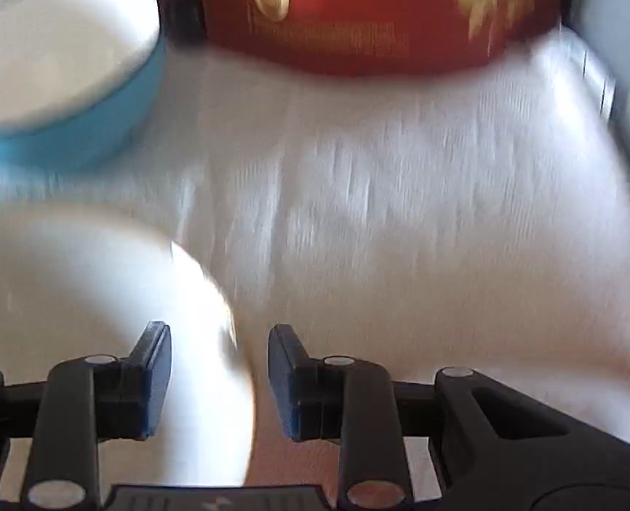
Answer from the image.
Pixel (509, 371) has a depth from the camera of 23.4 centimeters.
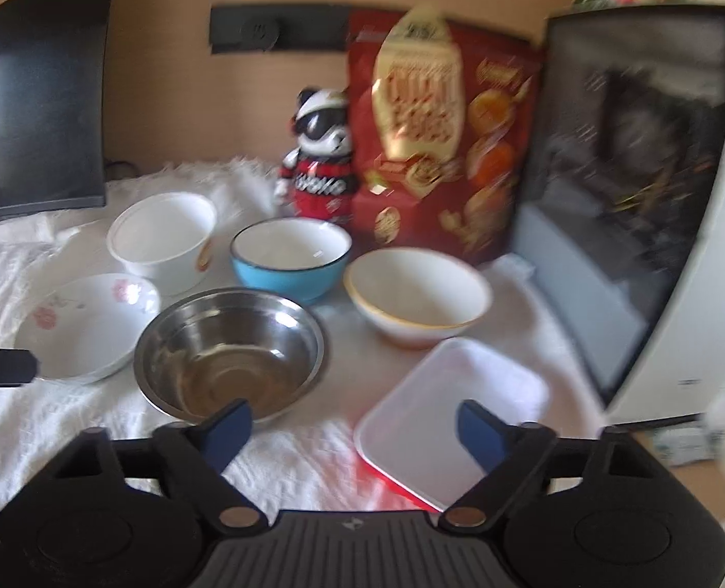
Pixel (161, 128) has a depth from the camera of 54.6 centimeters.
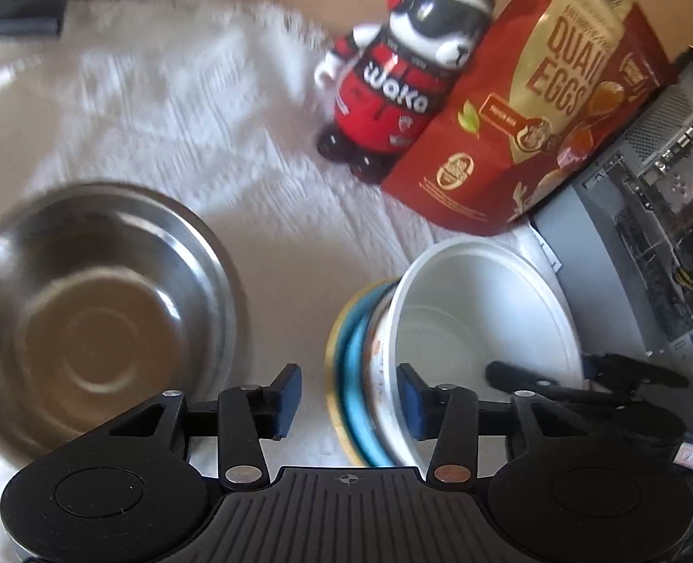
Pixel (465, 95) has a depth from the camera of 27.6 centimeters.
